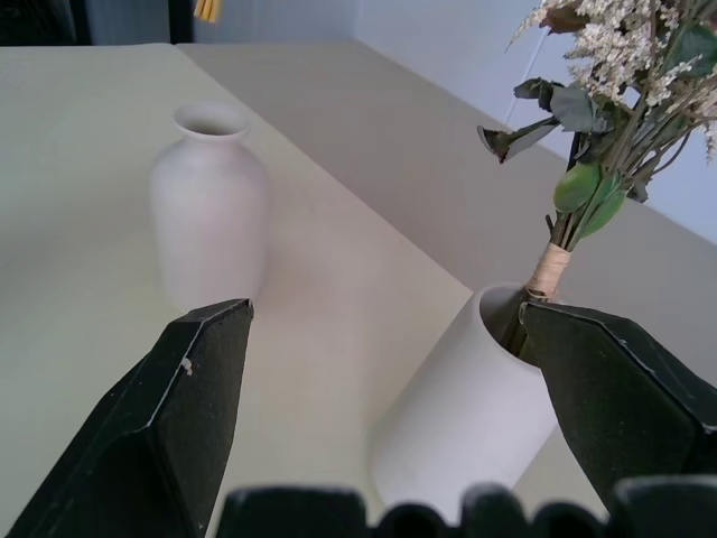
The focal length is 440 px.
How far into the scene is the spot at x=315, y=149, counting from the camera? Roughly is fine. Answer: 563 millimeters.
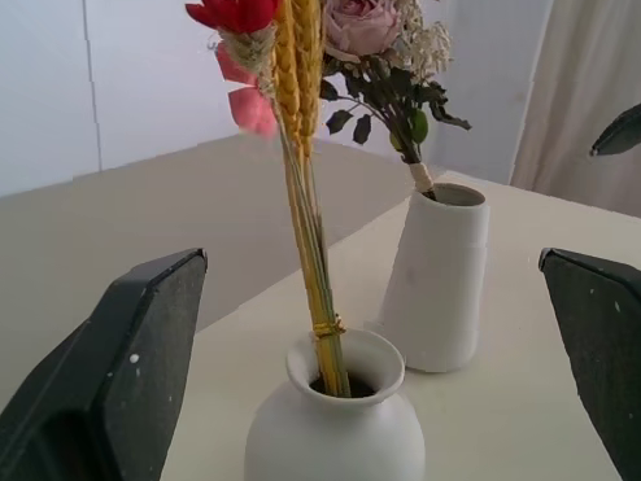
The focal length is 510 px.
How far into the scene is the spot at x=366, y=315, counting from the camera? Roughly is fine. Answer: 467 millimeters.
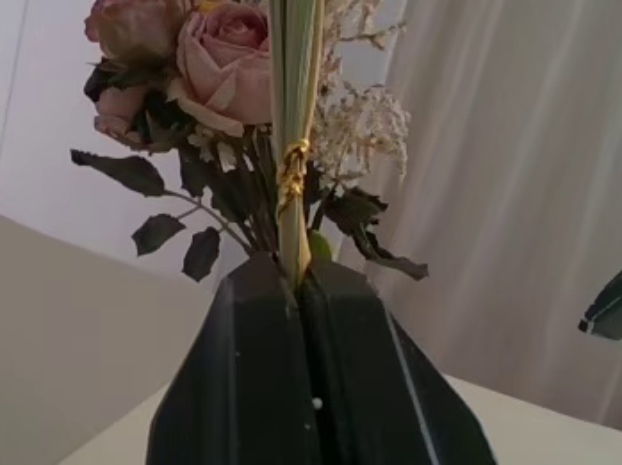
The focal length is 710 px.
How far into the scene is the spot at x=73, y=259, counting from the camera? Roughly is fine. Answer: 854 millimeters.
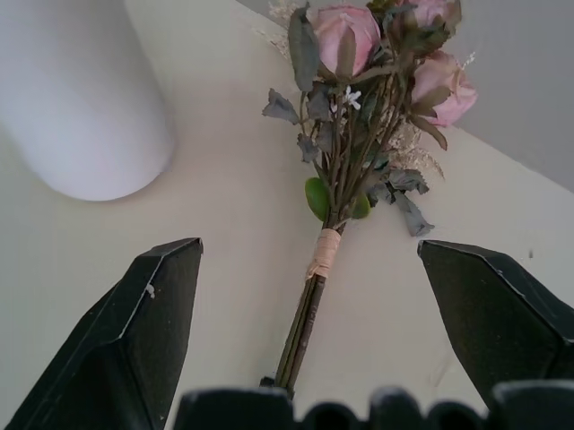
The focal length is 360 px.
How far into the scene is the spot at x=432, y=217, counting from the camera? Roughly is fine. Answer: 262 millimeters.
